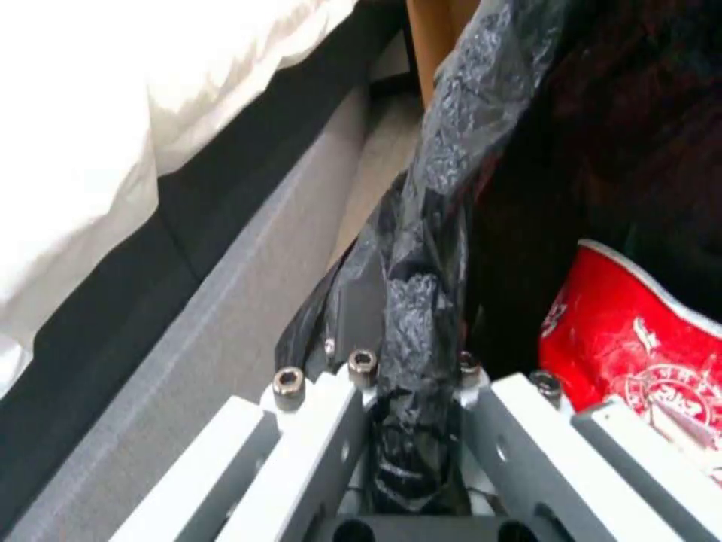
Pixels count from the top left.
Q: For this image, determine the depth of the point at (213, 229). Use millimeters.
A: Approximately 505 mm.
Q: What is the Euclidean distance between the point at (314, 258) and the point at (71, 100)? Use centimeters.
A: Somewhere around 40.1 cm.
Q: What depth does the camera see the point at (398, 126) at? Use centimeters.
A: It's roughly 100.6 cm from the lens.
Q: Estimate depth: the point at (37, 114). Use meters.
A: 0.285 m.
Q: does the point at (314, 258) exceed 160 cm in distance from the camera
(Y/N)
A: N
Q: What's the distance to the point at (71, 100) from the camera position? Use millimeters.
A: Somewhere near 303 mm.
